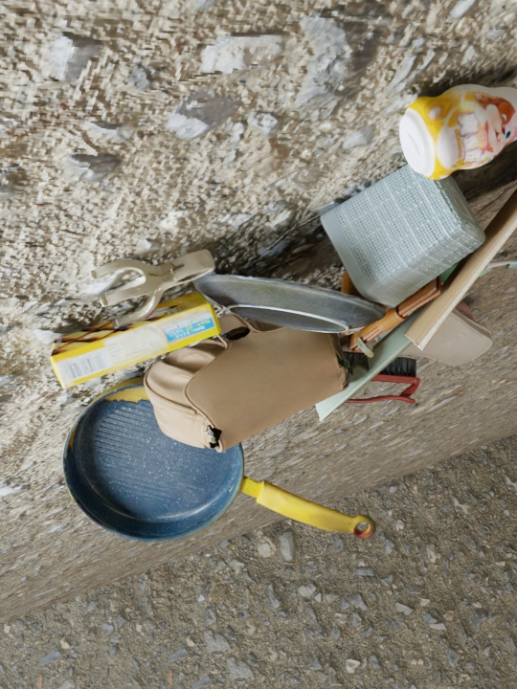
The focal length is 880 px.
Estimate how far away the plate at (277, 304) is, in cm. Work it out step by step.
Opposite edges: (193, 286), (382, 317)
Real span across the view ≈ 17.5 cm
Span in pixels = √((382 - 193)² + (317 - 286)²) = 192 px
Depth = focal length · real span / span in pixels = 880 · 17.5 / 192 = 80.2 cm
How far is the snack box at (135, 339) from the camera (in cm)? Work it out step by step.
Opposite edges: (52, 366), (215, 311)
Real span across the view ≈ 15.2 cm
Span in pixels = √((215 - 52)² + (366 - 311)²) = 172 px
Depth = focal length · real span / span in pixels = 880 · 15.2 / 172 = 77.8 cm
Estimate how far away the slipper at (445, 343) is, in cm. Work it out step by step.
Opposite edges: (377, 354), (472, 319)
Real span across the view ≈ 14.1 cm
Span in pixels = √((472 - 377)² + (354 - 319)²) = 101 px
Depth = focal length · real span / span in pixels = 880 · 14.1 / 101 = 122.9 cm
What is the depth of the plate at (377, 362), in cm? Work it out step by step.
Opposite edges: (315, 411), (420, 311)
Real span across the view ≈ 17.0 cm
Span in pixels = √((420 - 315)² + (411 - 311)²) = 145 px
Depth = focal length · real span / span in pixels = 880 · 17.0 / 145 = 103.2 cm
